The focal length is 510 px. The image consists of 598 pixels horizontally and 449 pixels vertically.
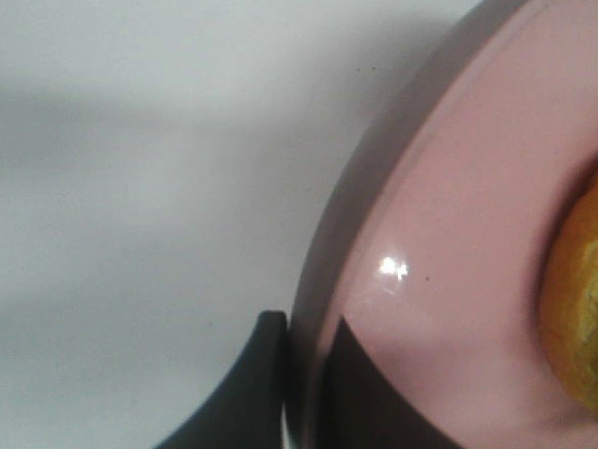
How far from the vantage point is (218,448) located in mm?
67

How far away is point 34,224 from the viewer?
184 mm

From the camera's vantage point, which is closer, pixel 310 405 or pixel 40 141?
pixel 310 405

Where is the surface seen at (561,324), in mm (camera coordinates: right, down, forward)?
(68, 26, 135)

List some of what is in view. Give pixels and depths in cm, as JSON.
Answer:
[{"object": "pink plate", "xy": [450, 245], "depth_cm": 12.0}]

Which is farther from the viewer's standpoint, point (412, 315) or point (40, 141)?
point (40, 141)

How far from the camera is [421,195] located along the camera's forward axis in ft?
0.362

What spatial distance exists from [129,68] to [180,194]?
1.99 inches

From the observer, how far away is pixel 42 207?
183 millimetres

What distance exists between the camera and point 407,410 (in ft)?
0.260

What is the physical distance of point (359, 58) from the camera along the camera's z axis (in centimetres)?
21.3

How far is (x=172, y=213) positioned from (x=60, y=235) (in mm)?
41

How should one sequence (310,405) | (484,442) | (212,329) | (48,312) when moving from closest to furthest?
(310,405) → (484,442) → (48,312) → (212,329)

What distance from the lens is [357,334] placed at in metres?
0.117

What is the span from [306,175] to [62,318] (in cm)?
11.3

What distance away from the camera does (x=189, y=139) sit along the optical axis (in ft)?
0.642

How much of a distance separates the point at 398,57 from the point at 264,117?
2.59 inches

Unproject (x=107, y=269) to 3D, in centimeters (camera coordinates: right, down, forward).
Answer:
(-7.4, 1.8, 20.1)
